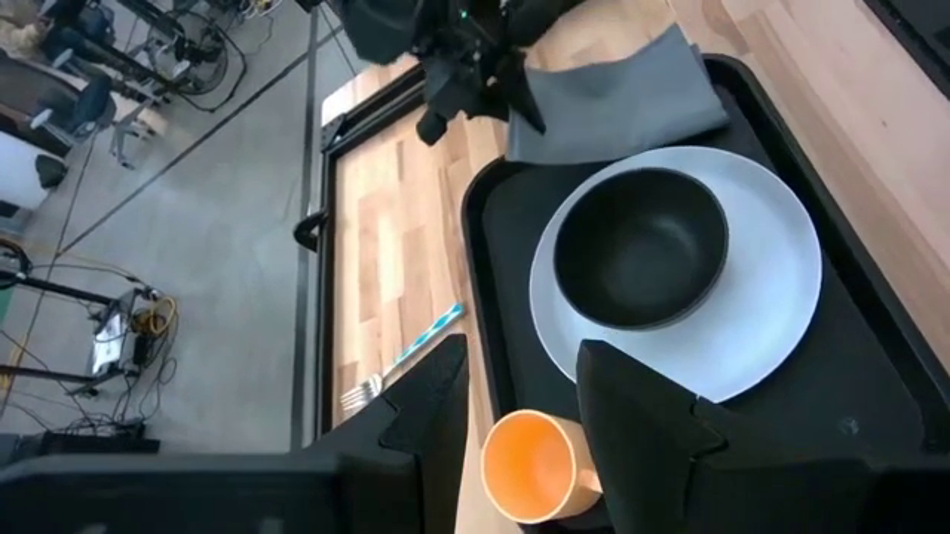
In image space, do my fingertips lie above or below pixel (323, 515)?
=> Above.
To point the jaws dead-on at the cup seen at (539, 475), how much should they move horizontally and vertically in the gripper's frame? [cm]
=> 4.5 cm right and 27.2 cm down.
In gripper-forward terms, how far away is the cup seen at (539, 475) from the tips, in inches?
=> About 10.0 in.
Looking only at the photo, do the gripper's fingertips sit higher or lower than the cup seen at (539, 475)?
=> Higher.
